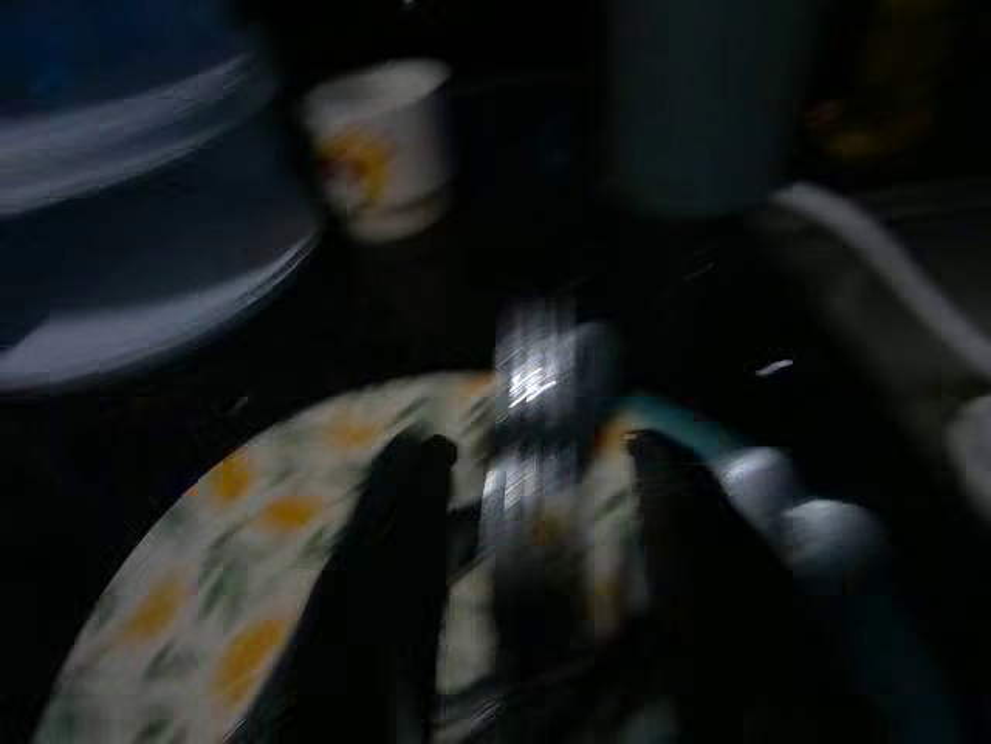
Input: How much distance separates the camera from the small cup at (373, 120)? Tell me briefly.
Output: The distance from the camera to the small cup at (373, 120) is 0.360 metres.
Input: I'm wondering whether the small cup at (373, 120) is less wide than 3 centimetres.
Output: No.
